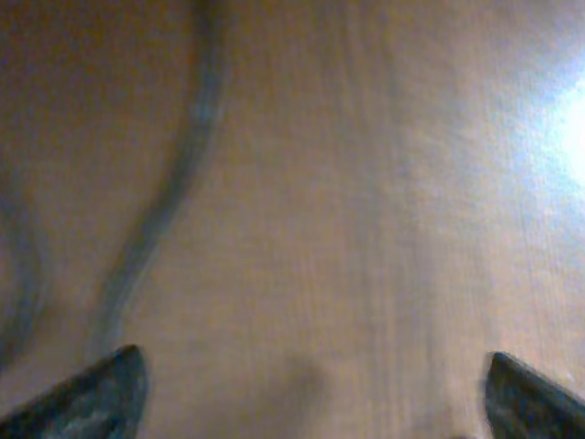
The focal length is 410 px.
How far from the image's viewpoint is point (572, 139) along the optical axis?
0.14 m

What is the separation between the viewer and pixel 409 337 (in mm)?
153

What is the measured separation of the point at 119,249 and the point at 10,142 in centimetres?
6.5

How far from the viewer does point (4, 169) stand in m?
0.18

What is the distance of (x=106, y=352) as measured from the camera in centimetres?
16.9

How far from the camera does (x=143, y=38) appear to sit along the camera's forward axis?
0.554 feet

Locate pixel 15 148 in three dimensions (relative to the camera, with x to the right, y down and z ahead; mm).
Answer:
(-113, -29, 176)

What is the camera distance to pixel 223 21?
0.16 m

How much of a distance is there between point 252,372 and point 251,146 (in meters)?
0.09

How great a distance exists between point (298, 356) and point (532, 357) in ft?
0.28

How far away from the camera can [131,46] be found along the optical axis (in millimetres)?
170

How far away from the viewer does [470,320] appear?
0.15 m

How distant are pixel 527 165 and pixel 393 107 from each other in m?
0.05

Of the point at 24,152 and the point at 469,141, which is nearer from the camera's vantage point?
the point at 469,141

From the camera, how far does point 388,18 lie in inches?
6.13

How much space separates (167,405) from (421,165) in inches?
5.33

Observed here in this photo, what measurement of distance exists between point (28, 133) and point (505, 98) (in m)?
0.19

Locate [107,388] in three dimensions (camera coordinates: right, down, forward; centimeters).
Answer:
(-3.5, 3.2, 8.2)

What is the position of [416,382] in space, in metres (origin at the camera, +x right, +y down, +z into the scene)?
(0.047, 0.061, 0.153)

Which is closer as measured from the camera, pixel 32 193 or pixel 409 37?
pixel 409 37
